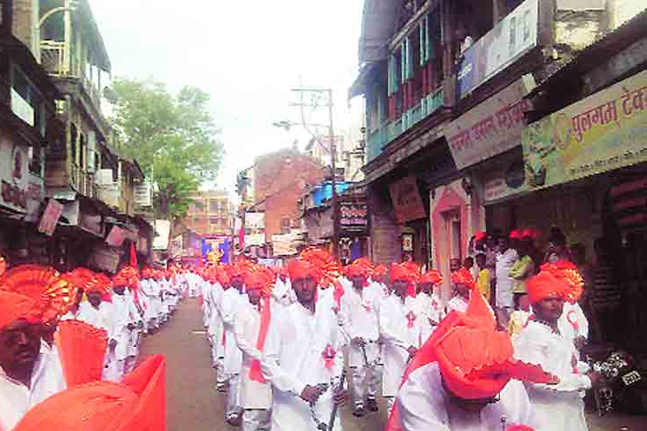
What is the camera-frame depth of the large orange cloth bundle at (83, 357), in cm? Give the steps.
Edge pixels: (74, 319), (74, 386)
Actual size across the view ≈ 36.1 cm
Size in the image = 386 - 319 = 67 px
Focal length ≈ 750 px
Depth = focal length × actual size / size in the image = 750 × 36.1 / 67 = 404.1 cm
